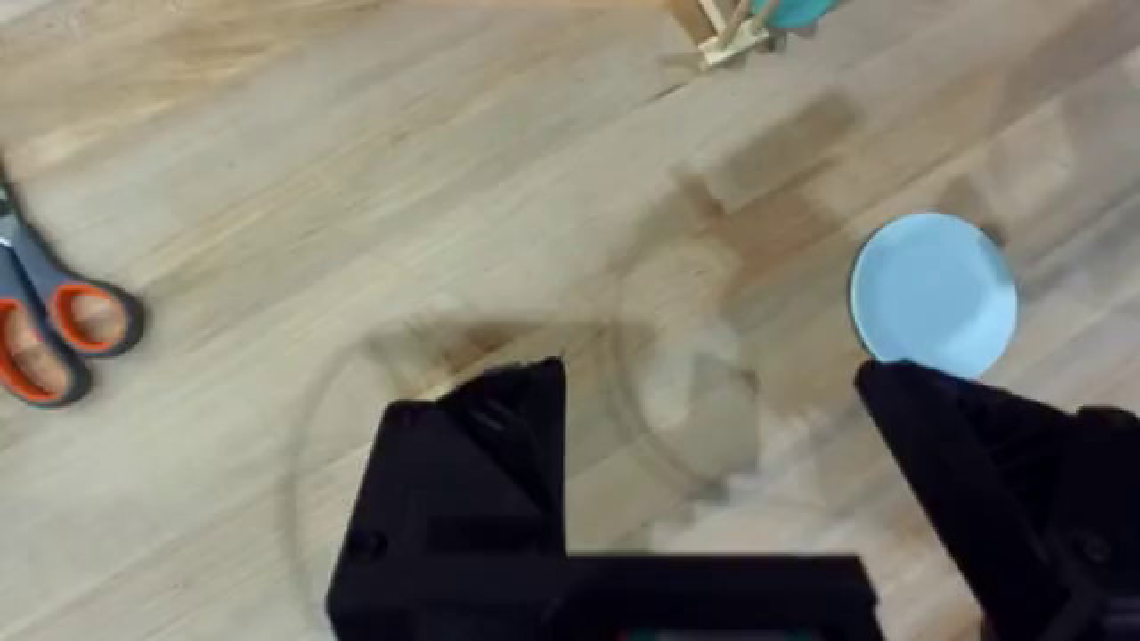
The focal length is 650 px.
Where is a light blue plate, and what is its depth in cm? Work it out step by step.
Location: (932, 278)
Endpoints: (851, 275), (1015, 309)
Size in pixels = sqrt((1015 - 851)^2 + (309 - 275)^2) = 167 px
Real size: about 11.4 cm
Depth = focal length * real size / size in pixels = 650 * 11.4 / 167 = 44.4 cm
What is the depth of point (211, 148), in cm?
39.3
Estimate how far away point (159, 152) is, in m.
0.390
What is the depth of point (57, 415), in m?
0.369
